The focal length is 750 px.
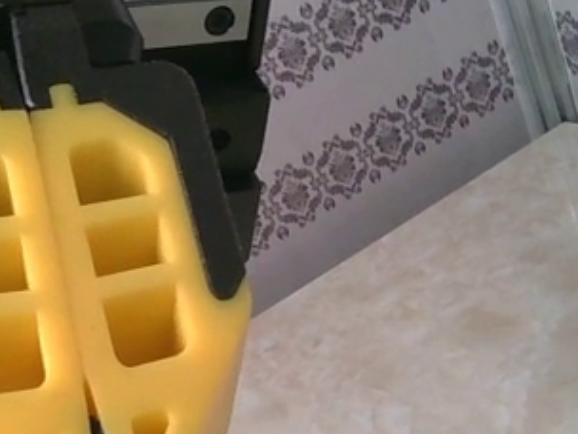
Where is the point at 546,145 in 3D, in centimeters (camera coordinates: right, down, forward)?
(26.3, -7.0, 82.6)

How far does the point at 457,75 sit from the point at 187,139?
2.567 feet

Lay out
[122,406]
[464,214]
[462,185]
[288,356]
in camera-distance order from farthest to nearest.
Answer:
[462,185], [464,214], [288,356], [122,406]

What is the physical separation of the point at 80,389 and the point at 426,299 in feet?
1.926

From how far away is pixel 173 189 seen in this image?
0.355 feet

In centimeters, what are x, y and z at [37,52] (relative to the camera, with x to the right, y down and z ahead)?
(-3.8, -2.5, 11.4)

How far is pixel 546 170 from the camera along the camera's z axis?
775 mm

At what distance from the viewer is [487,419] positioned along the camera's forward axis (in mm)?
499

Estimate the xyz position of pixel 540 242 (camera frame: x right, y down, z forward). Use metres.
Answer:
(0.210, 0.024, 0.664)

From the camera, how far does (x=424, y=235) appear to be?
76.7 cm

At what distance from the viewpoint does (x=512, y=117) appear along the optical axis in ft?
2.943

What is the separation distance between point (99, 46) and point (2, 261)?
0.040 m

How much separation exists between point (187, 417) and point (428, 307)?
57.1cm

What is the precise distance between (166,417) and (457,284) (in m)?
0.589

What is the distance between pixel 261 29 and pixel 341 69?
26.16 inches

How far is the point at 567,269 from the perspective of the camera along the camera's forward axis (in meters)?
0.615

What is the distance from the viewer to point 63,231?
0.330ft

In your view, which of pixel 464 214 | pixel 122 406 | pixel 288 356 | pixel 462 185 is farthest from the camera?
pixel 462 185

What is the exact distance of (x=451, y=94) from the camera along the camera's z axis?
0.861 metres

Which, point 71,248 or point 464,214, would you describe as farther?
point 464,214

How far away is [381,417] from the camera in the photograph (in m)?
0.543

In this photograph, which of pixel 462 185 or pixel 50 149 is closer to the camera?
pixel 50 149
